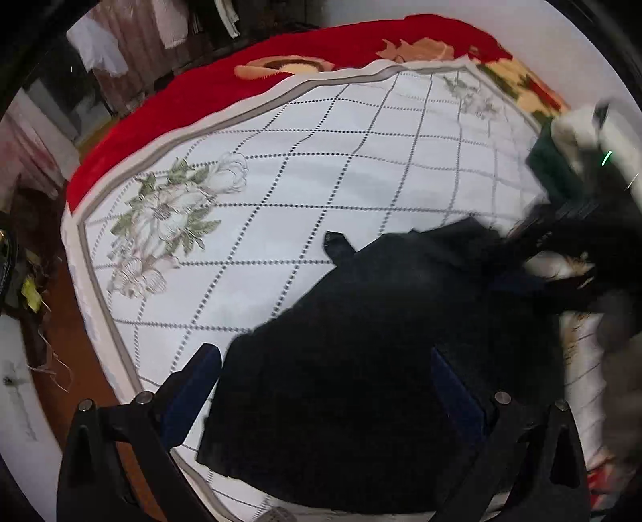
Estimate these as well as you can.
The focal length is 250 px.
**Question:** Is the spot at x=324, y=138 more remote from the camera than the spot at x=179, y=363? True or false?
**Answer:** True

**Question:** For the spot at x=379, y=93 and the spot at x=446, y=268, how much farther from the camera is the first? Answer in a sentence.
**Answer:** The spot at x=379, y=93 sits 8.8 centimeters further back.

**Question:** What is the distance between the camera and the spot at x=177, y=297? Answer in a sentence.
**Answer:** The depth is 19.0 centimeters.

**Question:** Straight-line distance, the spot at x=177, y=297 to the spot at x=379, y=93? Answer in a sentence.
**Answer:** My estimate is 34.8 centimeters.

